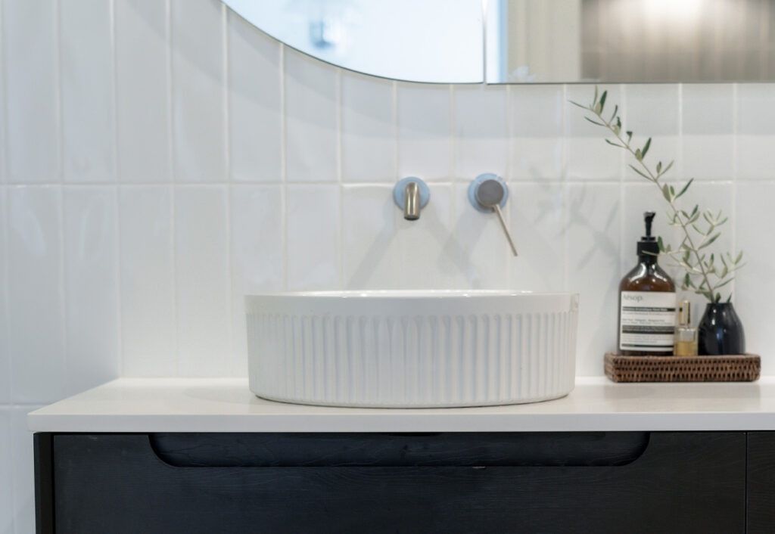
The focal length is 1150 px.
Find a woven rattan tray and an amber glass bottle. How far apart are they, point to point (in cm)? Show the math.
Woven rattan tray: at (683, 368), depth ≈ 155.7 cm
Amber glass bottle: at (646, 303), depth ≈ 157.0 cm
Gap in the image plane ≈ 9.9 cm
Depth gap = 157.0 − 155.7 = 1.3 cm
Total distance = √(gap in the image plane² + depth gap²) = √(9.9² + 1.3²) = 10.0 cm
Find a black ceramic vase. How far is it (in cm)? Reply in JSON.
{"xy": [720, 331], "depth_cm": 158.3}
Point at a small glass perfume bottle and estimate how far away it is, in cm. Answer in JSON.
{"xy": [685, 332], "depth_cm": 158.5}
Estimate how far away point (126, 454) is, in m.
1.33
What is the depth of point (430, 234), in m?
1.64
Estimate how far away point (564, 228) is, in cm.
164.2
